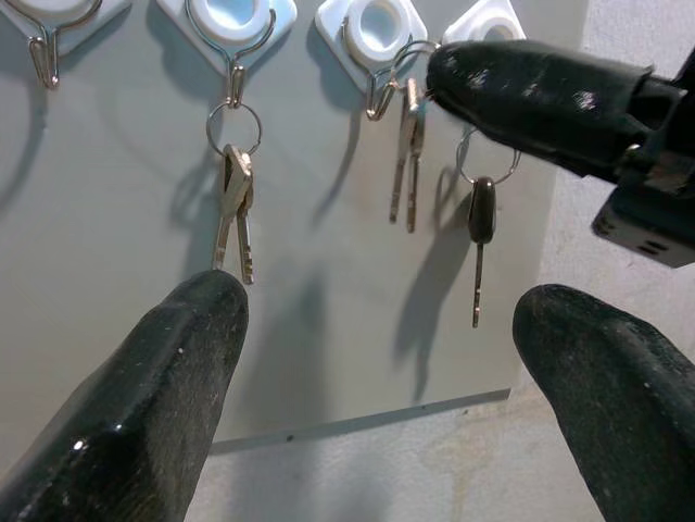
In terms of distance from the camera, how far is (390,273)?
0.748ft

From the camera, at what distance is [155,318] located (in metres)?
0.074

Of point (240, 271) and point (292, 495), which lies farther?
point (292, 495)

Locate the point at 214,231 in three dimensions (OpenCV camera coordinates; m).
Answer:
(-0.059, -0.012, 0.190)

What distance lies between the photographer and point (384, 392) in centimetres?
25.0

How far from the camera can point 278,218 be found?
0.199 meters

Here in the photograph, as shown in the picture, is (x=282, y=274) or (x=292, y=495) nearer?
(x=282, y=274)

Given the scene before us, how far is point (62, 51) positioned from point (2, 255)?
0.078 m

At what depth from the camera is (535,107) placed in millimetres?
126

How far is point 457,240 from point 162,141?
150 mm

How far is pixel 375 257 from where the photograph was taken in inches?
8.74

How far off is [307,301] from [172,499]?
15.1cm

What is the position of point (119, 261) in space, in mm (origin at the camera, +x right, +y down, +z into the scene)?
(-95, 1, 180)

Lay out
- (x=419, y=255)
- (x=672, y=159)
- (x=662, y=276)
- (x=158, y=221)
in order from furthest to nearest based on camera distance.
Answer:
(x=662, y=276)
(x=419, y=255)
(x=158, y=221)
(x=672, y=159)

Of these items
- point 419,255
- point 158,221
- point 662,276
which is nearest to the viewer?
point 158,221

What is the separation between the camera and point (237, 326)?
9.4 centimetres

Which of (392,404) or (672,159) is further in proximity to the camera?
(392,404)

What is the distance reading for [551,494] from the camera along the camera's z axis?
34.0cm

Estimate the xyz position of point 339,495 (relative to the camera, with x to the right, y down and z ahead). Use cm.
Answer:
(-0.8, 14.1, 26.3)

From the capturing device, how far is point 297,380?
22.6 cm

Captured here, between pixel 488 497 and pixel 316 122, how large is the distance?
0.282 meters

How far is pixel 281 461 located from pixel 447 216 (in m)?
0.159

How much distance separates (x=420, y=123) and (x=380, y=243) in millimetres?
60
